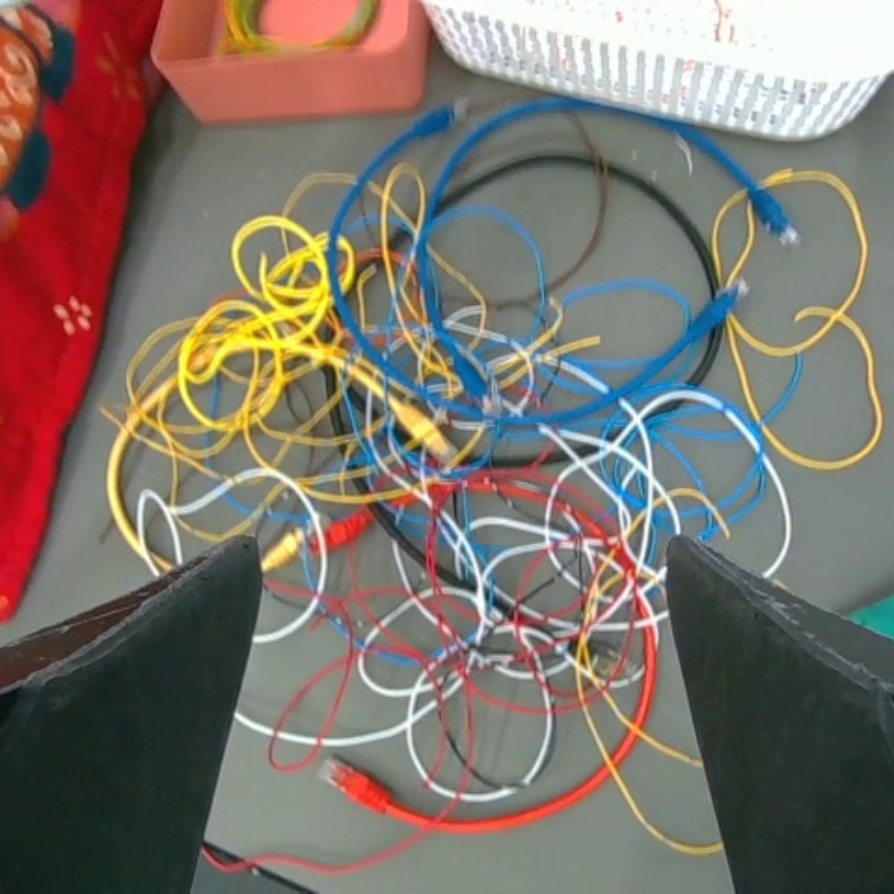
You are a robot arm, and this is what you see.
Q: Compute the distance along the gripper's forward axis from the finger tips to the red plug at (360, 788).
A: 3.4 cm
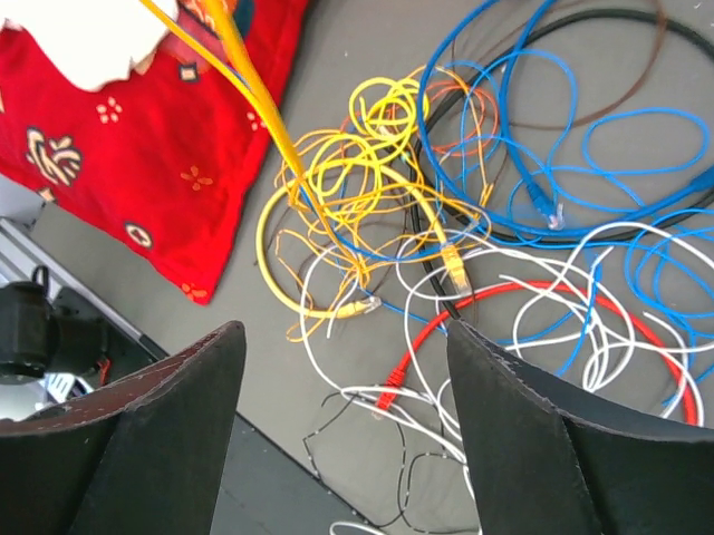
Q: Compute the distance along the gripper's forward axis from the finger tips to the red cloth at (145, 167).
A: 27.5 cm
